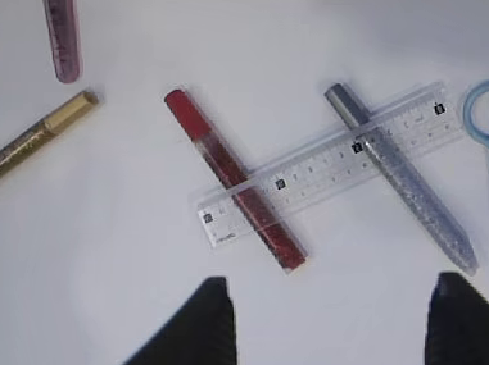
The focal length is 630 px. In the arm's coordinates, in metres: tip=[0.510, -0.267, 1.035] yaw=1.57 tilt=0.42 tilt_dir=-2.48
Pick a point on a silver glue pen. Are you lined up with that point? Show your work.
Silver glue pen: pixel (402, 178)
Spot straight below the gripper: (432, 162)
Gap right in the picture ≈ -0.015 m
Gap up in the picture ≈ -0.008 m
Picture right, in the arm's axes = (cos(yaw), sin(yaw)) = (cos(1.57), sin(1.57)) = (0.001, 1.000)
Picture up, in the arm's axes = (-sin(yaw), cos(yaw)) = (-1.000, 0.001)
Move = gap right × picture right + gap up × picture up = -0.015 × (0.001, 1.000) + (-0.008) × (-1.000, 0.001) = (0.008, -0.015) m
Goal = tip + move = (0.510, -0.267) + (0.008, -0.015) = (0.518, -0.282) m
Length of the move = √(0.008² + (-0.015)²) = 0.017 m
Lined up (within 0.02 m)? 0.017 < 0.02, so yes
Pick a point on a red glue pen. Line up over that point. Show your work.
Red glue pen: pixel (235, 178)
Spot straight below the gripper: (432, 162)
Gap right in the picture ≈ -0.115 m
Gap up in the picture ≈ -0.012 m
Picture right, in the arm's axes = (cos(yaw), sin(yaw)) = (cos(1.57), sin(1.57)) = (0.001, 1.000)
Picture up, in the arm's axes = (-sin(yaw), cos(yaw)) = (-1.000, 0.001)
Move = gap right × picture right + gap up × picture up = -0.115 × (0.001, 1.000) + (-0.012) × (-1.000, 0.001) = (0.012, -0.115) m
Goal = tip + move = (0.510, -0.267) + (0.012, -0.115) = (0.522, -0.382) m
Length of the move = √(0.012² + (-0.115)²) = 0.116 m
Lined up already (within 0.02 m)? 0.116 ≥ 0.02, so no
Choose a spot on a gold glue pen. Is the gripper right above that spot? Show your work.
Gold glue pen: pixel (17, 149)
Spot straight below the gripper: (432, 162)
Gap right in the picture ≈ -0.266 m
Gap up in the picture ≈ 0.003 m
Picture right, in the arm's axes = (cos(yaw), sin(yaw)) = (cos(1.57), sin(1.57)) = (0.001, 1.000)
Picture up, in the arm's axes = (-sin(yaw), cos(yaw)) = (-1.000, 0.001)
Move = gap right × picture right + gap up × picture up = -0.266 × (0.001, 1.000) + 0.003 × (-1.000, 0.001) = (-0.003, -0.266) m
Goal = tip + move = (0.510, -0.267) + (-0.003, -0.266) = (0.507, -0.533) m
Length of the move = √((-0.003)² + (-0.266)²) = 0.266 m
Lined up (within 0.02 m)? 0.266 ≥ 0.02, so no
